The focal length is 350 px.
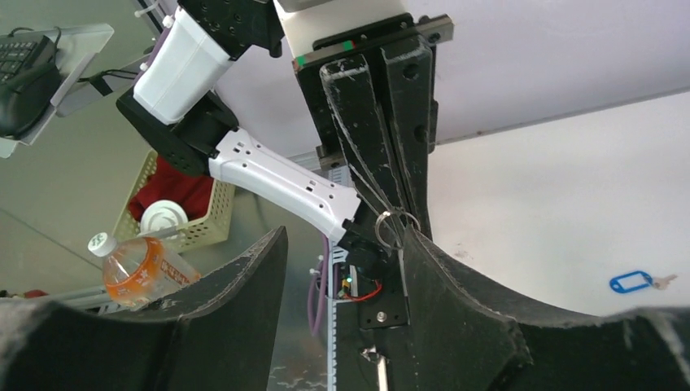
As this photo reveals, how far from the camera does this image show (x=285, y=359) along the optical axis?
1.657 feet

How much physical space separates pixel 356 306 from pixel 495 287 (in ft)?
1.520

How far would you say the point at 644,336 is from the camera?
0.109ft

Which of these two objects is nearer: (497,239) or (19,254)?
(497,239)

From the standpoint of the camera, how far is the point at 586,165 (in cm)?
58.1

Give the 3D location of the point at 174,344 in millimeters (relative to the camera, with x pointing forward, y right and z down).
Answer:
(52, -26, 22)

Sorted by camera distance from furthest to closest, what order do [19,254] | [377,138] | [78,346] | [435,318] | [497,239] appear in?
[19,254] → [497,239] → [377,138] → [435,318] → [78,346]

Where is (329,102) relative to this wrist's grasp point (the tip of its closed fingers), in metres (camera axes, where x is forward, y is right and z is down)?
(0.015, -0.007, -0.061)

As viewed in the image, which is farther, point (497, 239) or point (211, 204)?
point (211, 204)

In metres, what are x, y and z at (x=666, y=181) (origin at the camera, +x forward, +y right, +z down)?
(0.524, 0.481, -0.022)

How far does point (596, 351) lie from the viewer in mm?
40

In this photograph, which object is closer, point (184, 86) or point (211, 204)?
point (184, 86)

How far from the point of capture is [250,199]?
744 millimetres

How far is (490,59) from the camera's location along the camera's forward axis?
0.630 m

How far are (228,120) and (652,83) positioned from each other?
783 mm

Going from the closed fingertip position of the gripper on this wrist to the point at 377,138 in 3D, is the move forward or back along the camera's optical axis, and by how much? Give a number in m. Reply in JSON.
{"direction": "forward", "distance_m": 0.026}

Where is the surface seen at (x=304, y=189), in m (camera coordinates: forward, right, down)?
(0.451, -0.055, -0.008)

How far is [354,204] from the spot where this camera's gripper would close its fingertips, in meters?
0.310

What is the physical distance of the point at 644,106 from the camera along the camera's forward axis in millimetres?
626

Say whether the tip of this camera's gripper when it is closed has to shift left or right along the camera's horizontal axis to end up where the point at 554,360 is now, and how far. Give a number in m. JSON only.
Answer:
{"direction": "right", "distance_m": 0.030}

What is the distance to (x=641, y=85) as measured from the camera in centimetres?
67.4

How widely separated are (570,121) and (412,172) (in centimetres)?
61.3

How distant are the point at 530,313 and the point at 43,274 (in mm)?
1855

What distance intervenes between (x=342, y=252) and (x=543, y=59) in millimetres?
502

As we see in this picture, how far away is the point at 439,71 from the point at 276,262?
61.5 cm

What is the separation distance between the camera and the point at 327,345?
0.503 meters

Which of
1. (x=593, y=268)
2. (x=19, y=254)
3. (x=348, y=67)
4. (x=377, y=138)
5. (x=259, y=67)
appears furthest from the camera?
(x=19, y=254)
